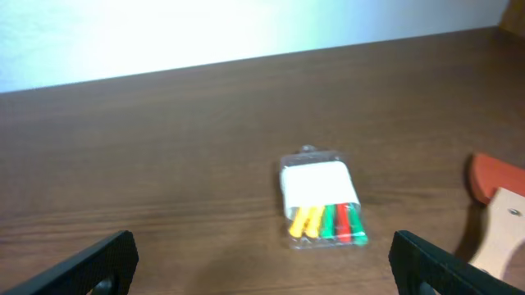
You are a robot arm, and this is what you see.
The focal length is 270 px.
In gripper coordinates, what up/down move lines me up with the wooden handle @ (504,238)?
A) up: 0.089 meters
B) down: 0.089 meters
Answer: B
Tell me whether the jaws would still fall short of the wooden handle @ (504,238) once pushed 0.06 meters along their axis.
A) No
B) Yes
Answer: B
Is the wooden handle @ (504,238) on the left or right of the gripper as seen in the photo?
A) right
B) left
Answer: A
